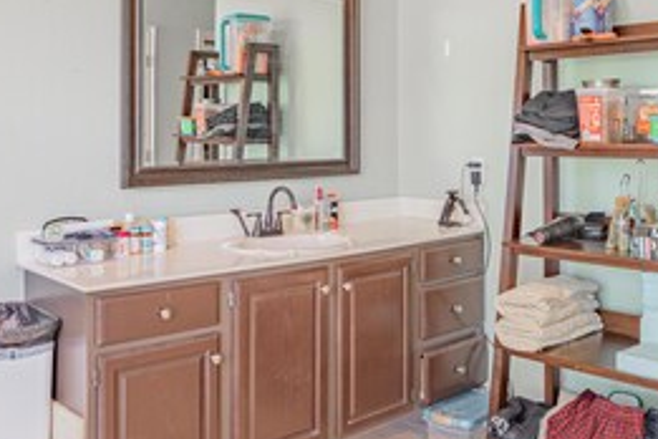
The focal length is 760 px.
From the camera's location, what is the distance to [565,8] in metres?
2.79

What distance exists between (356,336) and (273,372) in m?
0.41

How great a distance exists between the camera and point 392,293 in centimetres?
328

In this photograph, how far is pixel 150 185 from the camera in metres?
3.18

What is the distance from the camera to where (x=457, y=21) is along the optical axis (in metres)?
3.69

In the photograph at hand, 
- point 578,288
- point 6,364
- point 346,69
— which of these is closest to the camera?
point 6,364

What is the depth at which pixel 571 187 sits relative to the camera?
325 cm

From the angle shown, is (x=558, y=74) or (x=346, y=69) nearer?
(x=558, y=74)

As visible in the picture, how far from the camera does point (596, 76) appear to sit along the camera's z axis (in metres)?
3.07

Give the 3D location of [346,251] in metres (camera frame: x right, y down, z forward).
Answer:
(0.08, 0.12, 3.13)

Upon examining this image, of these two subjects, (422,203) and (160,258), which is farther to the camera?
(422,203)

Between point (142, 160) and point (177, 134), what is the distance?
19 cm

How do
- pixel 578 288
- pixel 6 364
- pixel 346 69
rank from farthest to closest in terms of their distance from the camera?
pixel 346 69
pixel 578 288
pixel 6 364

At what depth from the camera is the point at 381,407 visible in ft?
10.9

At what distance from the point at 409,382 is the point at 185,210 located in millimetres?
1231

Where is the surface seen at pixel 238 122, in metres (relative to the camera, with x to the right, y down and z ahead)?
(-0.40, -0.45, 3.42)

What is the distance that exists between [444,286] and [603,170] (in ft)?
2.90

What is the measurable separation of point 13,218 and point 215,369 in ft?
3.03

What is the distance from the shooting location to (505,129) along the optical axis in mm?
3518

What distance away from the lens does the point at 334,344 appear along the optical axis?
3.11m

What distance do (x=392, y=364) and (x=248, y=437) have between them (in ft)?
2.40

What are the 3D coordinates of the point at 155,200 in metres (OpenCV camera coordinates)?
(-0.72, -0.09, 3.23)

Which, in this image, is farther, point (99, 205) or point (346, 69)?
point (346, 69)
